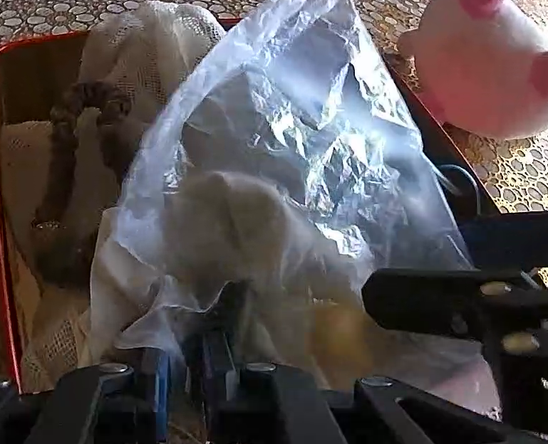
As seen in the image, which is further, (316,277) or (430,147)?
(430,147)

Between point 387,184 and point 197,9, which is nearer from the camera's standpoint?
point 387,184

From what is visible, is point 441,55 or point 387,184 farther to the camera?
point 441,55

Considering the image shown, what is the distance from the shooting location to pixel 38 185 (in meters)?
0.189

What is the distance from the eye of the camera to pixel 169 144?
14.3 centimetres

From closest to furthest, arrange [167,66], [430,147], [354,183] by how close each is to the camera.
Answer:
[354,183]
[167,66]
[430,147]

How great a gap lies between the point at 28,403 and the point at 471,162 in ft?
0.967

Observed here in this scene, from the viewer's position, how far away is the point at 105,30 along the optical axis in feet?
0.667

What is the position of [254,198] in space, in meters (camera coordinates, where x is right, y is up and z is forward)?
(-0.005, 0.007, 0.147)

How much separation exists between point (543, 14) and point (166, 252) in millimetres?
581

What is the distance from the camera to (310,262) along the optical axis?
0.152 metres

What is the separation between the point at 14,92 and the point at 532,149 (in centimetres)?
32.8

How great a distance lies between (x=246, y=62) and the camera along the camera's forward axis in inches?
5.69

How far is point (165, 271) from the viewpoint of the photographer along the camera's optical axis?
143mm

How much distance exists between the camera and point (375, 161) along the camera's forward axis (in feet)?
0.558

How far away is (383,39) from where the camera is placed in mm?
381

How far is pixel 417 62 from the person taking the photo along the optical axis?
1.010 ft

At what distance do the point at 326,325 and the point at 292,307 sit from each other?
1.2 cm

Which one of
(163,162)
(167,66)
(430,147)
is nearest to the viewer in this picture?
(163,162)

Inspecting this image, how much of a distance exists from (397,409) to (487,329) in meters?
0.044

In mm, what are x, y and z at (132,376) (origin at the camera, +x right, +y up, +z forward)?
(-28, -31, 101)

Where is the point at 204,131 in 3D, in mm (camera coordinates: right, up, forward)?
(-19, 25, 147)

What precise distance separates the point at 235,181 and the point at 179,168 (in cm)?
1.6
